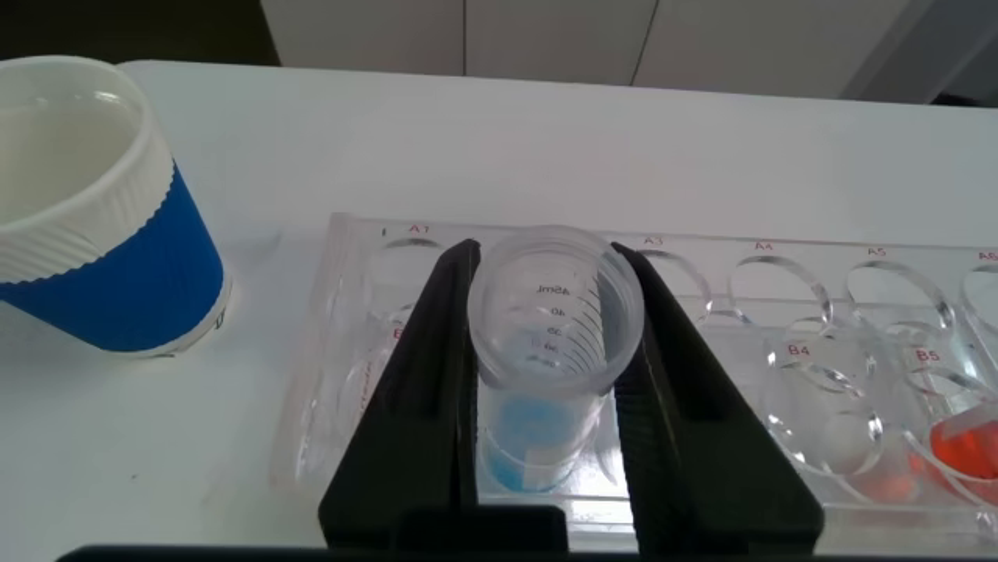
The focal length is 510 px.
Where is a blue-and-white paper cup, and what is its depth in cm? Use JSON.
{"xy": [113, 270], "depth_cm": 15.6}
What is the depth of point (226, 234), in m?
0.241
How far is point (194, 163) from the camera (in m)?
0.265
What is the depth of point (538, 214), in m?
0.253
